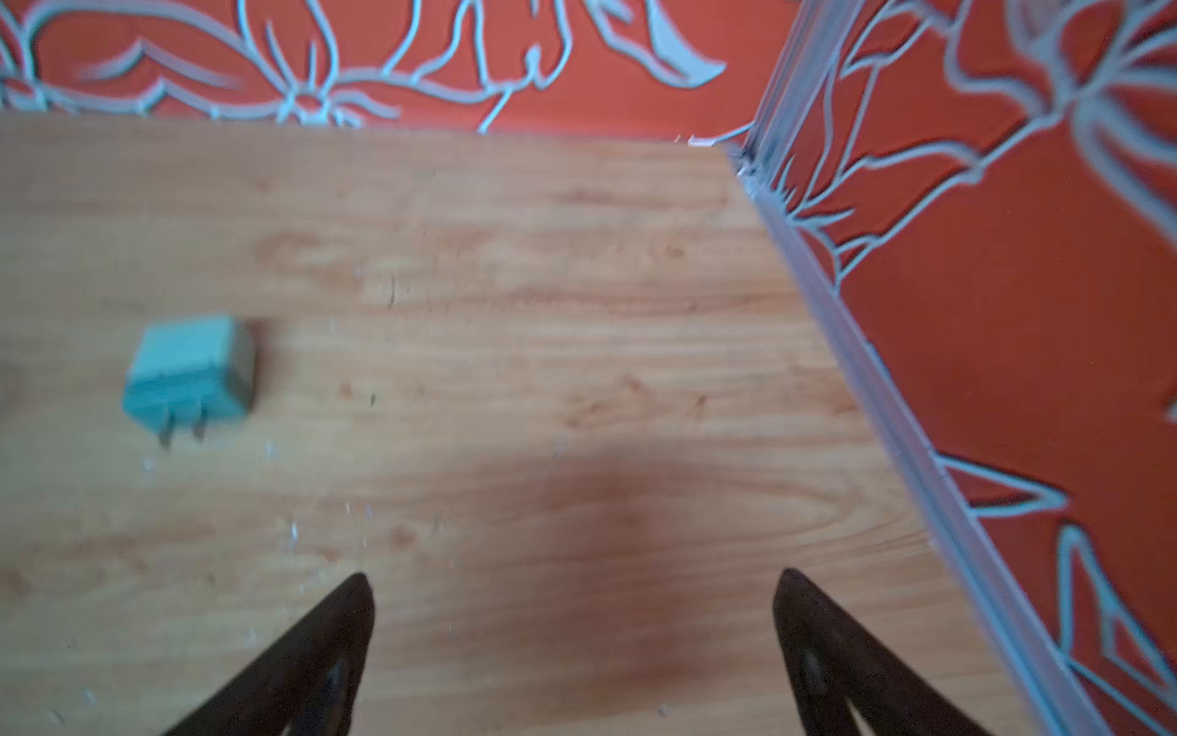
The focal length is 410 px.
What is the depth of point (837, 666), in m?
0.07
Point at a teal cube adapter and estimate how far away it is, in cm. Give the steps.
Pixel: (190, 376)
Edge pixels: (180, 320), (198, 438)
Size in the image = sqrt((198 - 180)**2 + (438 - 320)**2) = 119 px
Real size ~ 5.6 cm
Distance = focal length * real size / size in the image = 410 * 5.6 / 119 = 19.3 cm
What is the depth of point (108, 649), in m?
0.15
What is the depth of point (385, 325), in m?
0.25
